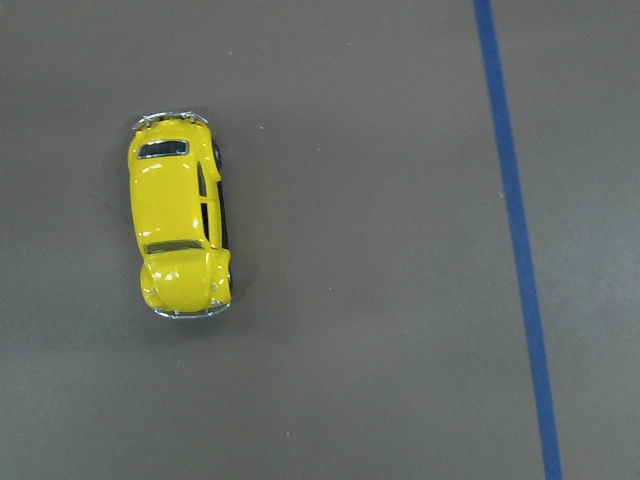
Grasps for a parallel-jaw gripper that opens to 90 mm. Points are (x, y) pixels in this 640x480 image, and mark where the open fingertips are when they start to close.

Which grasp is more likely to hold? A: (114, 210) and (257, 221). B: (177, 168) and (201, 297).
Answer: A

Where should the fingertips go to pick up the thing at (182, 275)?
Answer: [[131, 222], [242, 211]]

